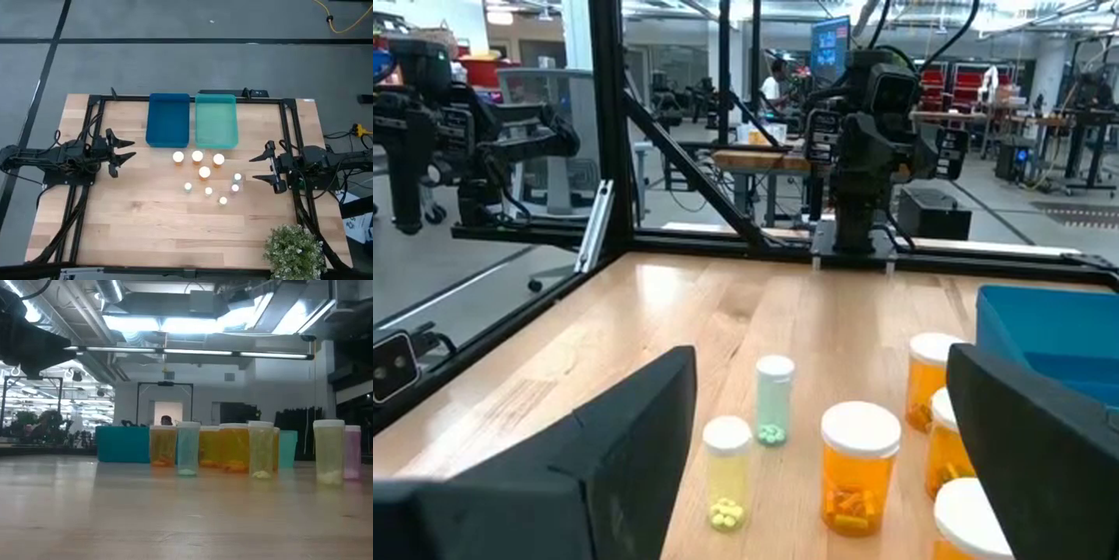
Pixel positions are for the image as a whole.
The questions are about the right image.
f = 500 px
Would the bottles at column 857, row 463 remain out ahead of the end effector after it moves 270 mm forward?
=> no
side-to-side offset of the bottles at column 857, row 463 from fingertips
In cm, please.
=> 2.7 cm to the right
